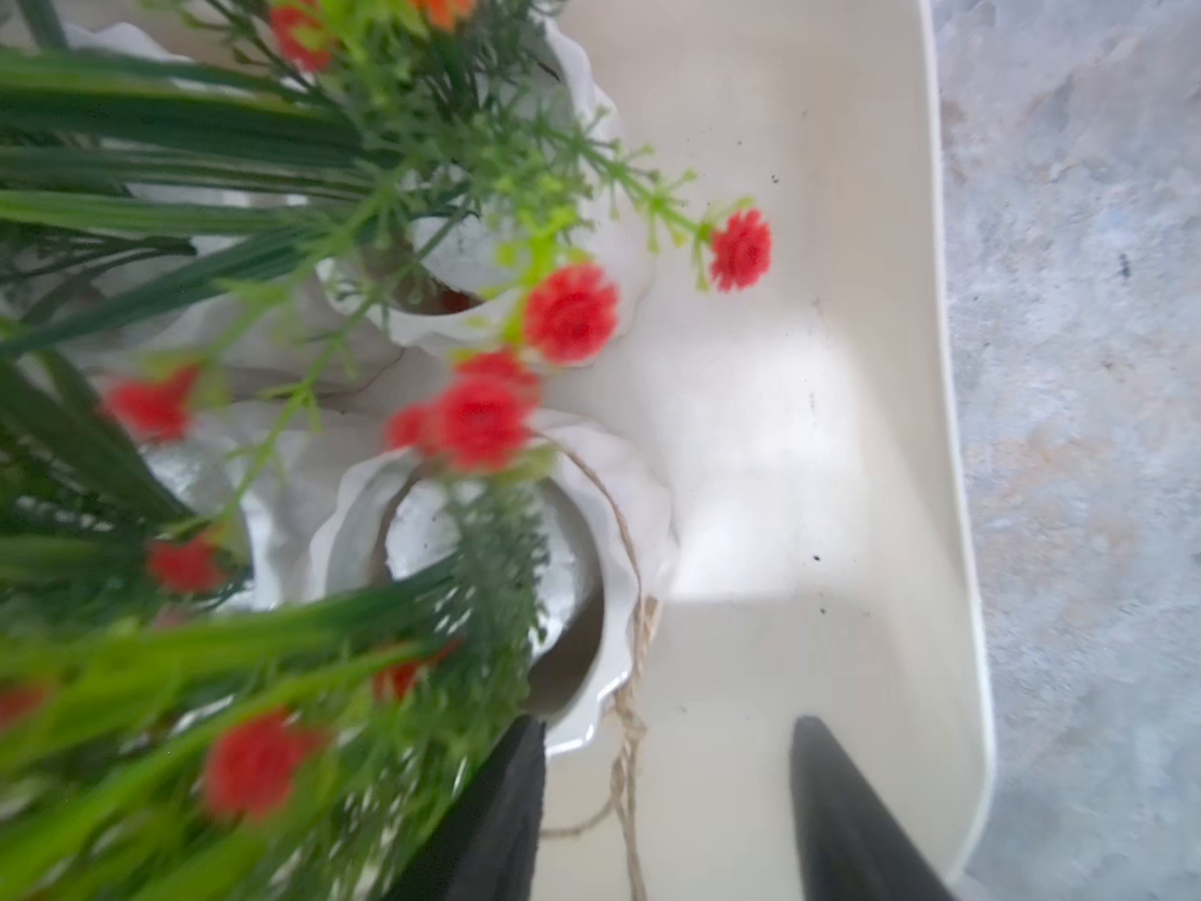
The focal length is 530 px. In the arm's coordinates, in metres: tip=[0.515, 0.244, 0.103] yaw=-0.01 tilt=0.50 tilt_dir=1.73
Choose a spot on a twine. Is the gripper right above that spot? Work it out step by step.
Twine: at (620, 805)
Going straight down, the gripper lands at: (701, 609)
Error right in the picture ≈ -0.027 m
Error up in the picture ≈ -0.065 m
Picture right, in the arm's axes = (cos(yaw), sin(yaw)) = (cos(-0.01), sin(-0.01)) = (1.000, -0.010)
Picture up, in the arm's axes = (-sin(yaw), cos(yaw)) = (0.010, 1.000)
Move = error right × picture right + error up × picture up = -0.027 × (1.000, -0.010) + (-0.065) × (0.010, 1.000) = (-0.028, -0.065) m
New position = tip + move = (0.515, 0.244) + (-0.028, -0.065) = (0.487, 0.179) m
Distance to move = √((-0.028)² + (-0.065)²) = 0.071 m
Lined up (within 0.02 m)? 0.071 ≥ 0.02, so no
